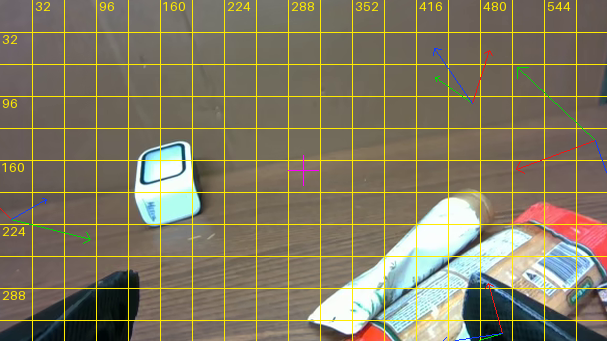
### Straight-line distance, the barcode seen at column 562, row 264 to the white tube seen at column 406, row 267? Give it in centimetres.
12.2

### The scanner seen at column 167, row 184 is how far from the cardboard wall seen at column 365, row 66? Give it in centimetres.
37.1

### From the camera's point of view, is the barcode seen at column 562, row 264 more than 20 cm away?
Yes.

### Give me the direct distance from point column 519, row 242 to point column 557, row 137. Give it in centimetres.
31.5

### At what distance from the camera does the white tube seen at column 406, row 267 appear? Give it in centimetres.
29.1

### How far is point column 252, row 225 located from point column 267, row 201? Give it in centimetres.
6.1

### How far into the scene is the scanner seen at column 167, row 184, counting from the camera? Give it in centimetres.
50.1

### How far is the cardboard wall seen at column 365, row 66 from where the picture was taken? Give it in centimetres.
56.8

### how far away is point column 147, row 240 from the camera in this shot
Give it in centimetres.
48.6

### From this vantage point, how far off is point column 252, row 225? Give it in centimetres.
46.7

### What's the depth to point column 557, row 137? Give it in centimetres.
51.2

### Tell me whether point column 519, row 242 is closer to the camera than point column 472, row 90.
Yes.

